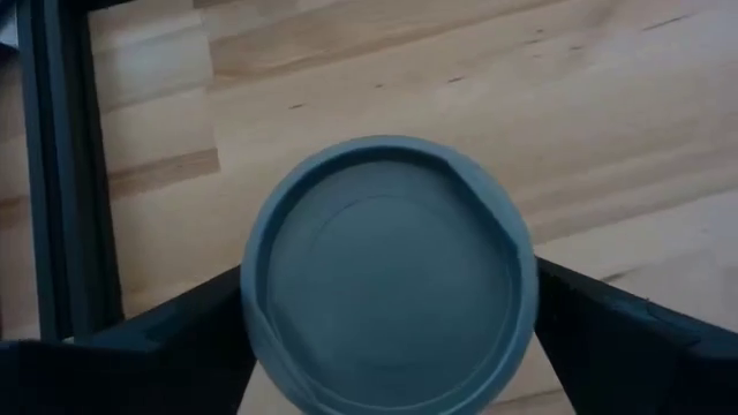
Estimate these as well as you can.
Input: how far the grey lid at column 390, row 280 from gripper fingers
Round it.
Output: 0.03m.
